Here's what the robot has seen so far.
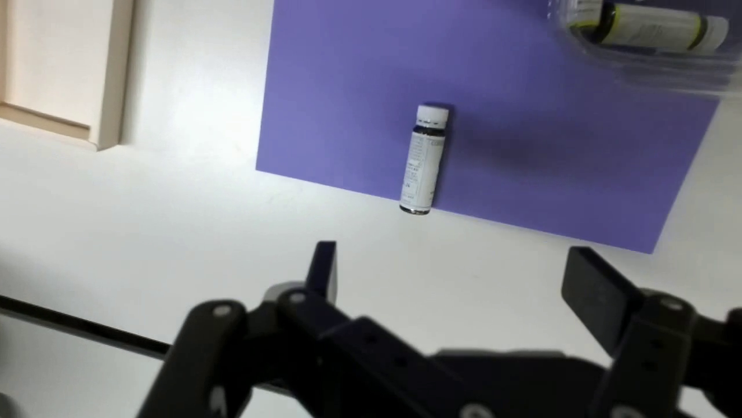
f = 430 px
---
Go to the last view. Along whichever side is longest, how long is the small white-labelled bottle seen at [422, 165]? 0.081 metres
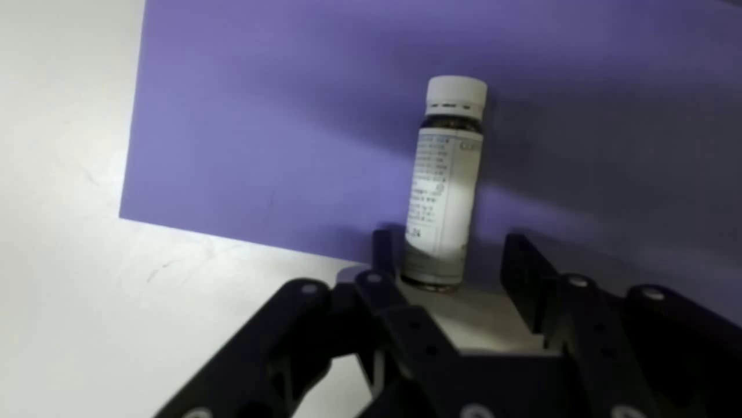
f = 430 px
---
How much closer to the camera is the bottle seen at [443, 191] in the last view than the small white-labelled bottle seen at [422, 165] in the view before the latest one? 0.150 metres
